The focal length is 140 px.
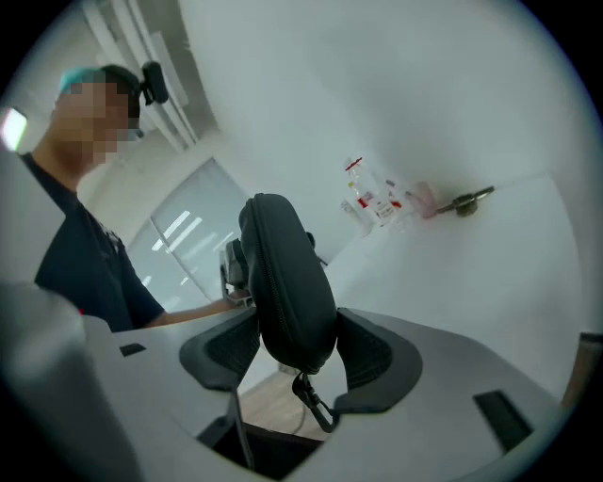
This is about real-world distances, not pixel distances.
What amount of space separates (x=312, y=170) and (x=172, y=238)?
5.682 feet

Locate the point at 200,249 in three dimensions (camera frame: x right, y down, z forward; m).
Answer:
(-1.127, 0.119, 1.430)

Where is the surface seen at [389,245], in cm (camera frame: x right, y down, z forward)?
(31.7, 2.0, 45.6)

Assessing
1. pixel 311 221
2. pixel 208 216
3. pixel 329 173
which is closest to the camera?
pixel 329 173

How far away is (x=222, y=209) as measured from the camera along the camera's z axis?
1502 mm

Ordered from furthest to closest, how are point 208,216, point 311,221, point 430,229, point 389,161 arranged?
point 208,216 → point 311,221 → point 389,161 → point 430,229

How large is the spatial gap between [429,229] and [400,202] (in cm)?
12.8

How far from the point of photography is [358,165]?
0.427 meters

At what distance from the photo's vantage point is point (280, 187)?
1320mm

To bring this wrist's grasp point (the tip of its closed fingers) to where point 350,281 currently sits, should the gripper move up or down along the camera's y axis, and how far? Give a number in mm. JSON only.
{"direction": "down", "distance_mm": 104}

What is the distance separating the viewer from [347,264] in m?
0.629

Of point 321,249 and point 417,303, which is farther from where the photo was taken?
point 321,249

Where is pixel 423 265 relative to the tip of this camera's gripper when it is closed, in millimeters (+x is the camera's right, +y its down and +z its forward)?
(301, 10, 169)

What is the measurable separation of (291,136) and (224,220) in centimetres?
121.9

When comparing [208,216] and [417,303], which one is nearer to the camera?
[417,303]

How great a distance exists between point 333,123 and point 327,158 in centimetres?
17.1

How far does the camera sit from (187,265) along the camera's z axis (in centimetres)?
139.1

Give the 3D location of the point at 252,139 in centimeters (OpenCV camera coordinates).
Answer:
(-39.4, -82.6, 101.1)

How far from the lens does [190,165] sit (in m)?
1.437

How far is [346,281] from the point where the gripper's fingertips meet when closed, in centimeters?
47.2

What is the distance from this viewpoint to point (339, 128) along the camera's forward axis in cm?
42.2

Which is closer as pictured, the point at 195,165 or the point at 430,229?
the point at 430,229

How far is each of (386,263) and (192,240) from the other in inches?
71.31

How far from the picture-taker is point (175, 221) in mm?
1387

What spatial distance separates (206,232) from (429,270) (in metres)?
1.809

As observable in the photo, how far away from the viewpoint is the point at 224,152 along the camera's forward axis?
150.8 centimetres

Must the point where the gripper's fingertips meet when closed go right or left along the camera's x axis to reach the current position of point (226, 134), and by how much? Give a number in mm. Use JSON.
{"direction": "left", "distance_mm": 865}
